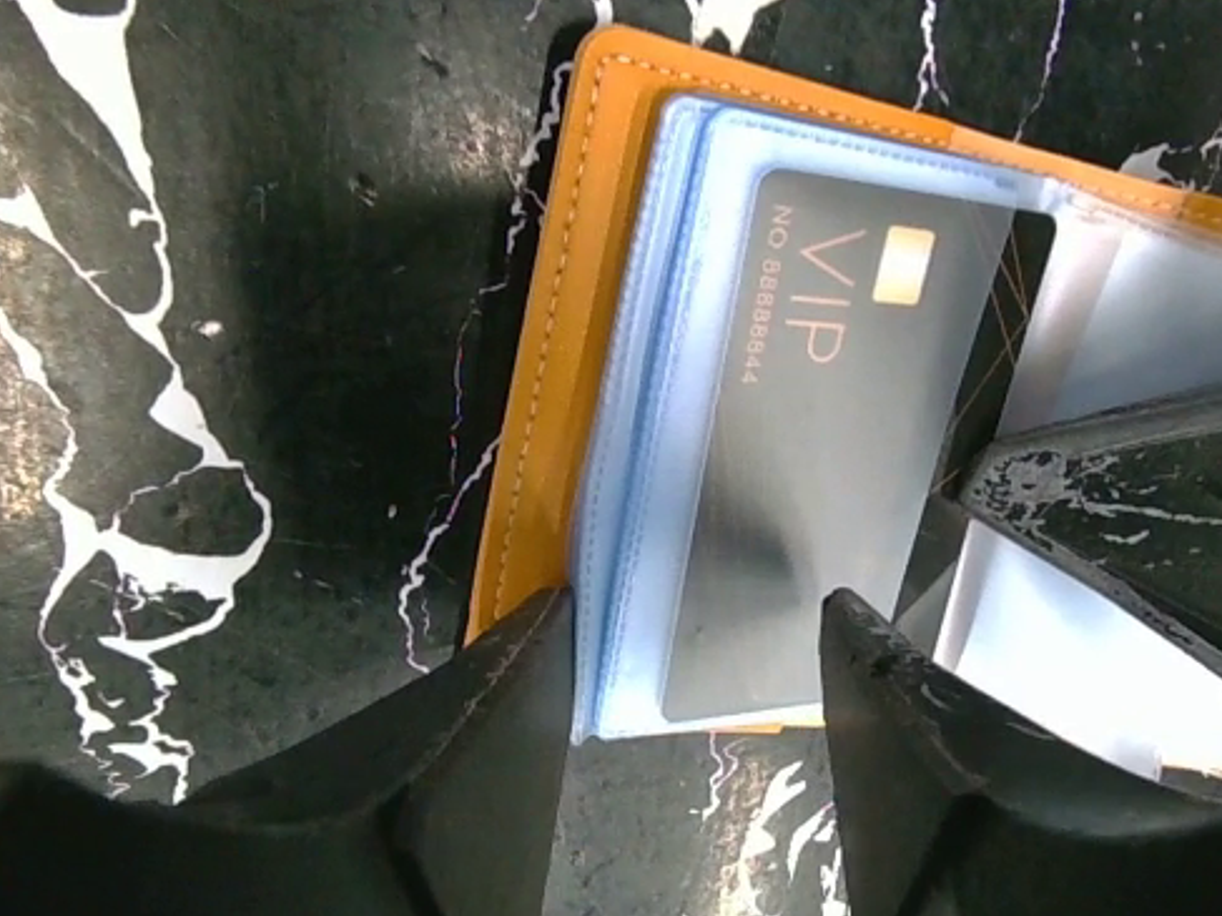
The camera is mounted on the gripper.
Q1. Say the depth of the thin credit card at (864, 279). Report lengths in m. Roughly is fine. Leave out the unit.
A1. 0.14

